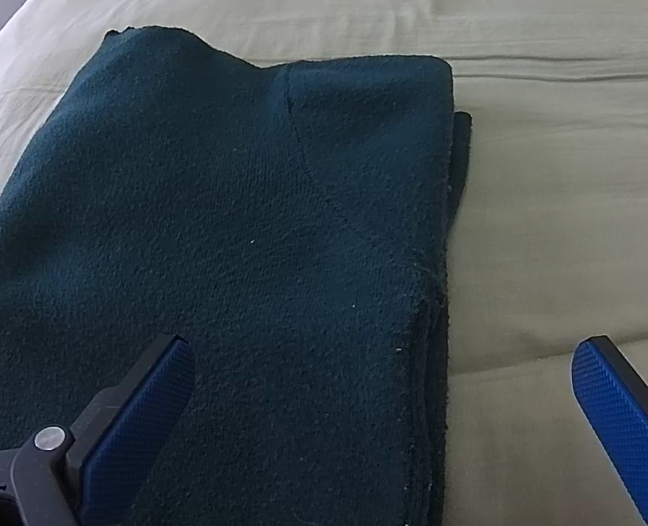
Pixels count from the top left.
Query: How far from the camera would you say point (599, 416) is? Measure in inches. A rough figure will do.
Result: 3
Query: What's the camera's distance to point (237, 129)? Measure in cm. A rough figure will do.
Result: 20
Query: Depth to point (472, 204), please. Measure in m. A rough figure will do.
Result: 0.19
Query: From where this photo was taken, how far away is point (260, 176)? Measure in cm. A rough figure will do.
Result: 18
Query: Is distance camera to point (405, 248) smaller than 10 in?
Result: yes
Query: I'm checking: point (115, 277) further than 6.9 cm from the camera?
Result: yes
